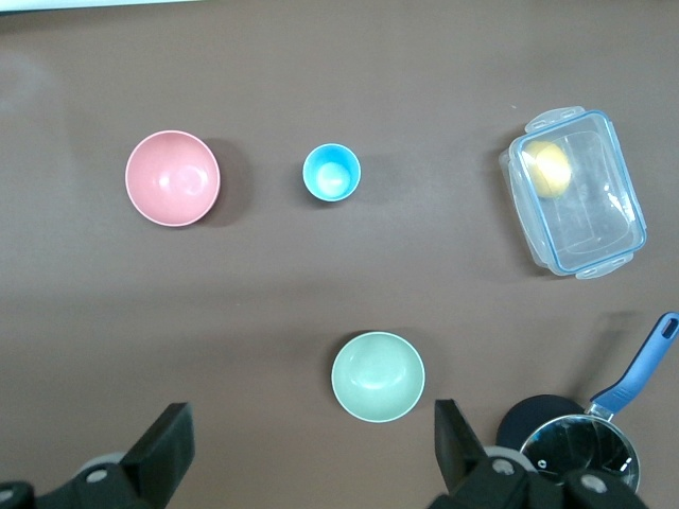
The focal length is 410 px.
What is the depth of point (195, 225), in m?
0.631
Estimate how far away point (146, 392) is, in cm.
65.1
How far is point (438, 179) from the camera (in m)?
0.621
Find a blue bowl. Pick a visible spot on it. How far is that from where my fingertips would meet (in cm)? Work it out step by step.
Where the fingertips would meet: pixel (315, 405), depth ≈ 16.4 cm
Blue bowl: pixel (331, 172), depth ≈ 61.1 cm
Forward = object depth - fingertip depth = 61.1 - 16.4 = 44.7 cm
Right of the fingertips ≈ -0.5 cm
Down from the fingertips ≈ -18.5 cm
Straight-line distance = √(forward² + right² + down²) = √(44.7² + (-0.5)² + (-18.5)²) = 48.4 cm
